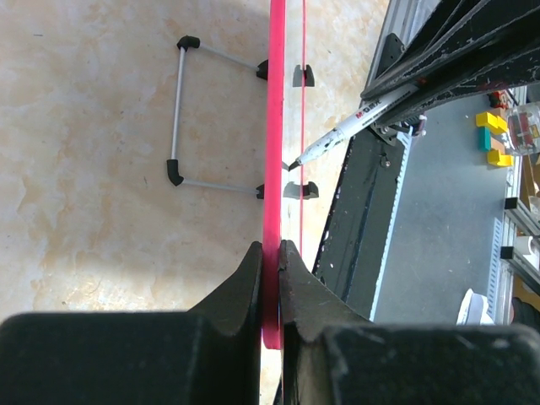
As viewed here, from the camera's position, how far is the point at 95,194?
0.31m

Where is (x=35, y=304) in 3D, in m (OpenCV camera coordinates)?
(-0.180, 0.078, 0.277)

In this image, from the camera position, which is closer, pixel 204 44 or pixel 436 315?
pixel 204 44

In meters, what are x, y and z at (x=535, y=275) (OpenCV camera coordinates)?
(0.615, 0.169, 0.833)

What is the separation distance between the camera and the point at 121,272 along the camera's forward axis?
0.32 meters

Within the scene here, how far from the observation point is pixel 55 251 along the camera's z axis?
289mm

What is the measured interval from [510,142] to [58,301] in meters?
0.95

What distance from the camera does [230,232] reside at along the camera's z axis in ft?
1.28

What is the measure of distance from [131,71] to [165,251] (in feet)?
0.56

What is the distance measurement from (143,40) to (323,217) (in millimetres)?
290

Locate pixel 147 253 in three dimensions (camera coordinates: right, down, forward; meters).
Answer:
(-0.112, 0.047, 0.333)

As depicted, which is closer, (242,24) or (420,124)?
(242,24)

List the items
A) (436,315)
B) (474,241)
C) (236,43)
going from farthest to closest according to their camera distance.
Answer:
(474,241), (436,315), (236,43)

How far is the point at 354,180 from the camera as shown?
523 millimetres

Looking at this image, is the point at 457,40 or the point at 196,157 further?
the point at 196,157

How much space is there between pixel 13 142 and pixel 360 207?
0.41m

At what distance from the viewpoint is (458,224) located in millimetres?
694

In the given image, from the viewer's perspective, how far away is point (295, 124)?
0.47 metres

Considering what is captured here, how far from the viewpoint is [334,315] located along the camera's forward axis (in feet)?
0.26

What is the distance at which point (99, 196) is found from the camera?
0.31 meters

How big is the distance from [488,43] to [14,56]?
0.33m

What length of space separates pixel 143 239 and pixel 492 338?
0.33m

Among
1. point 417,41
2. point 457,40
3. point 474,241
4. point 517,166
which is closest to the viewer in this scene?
point 457,40
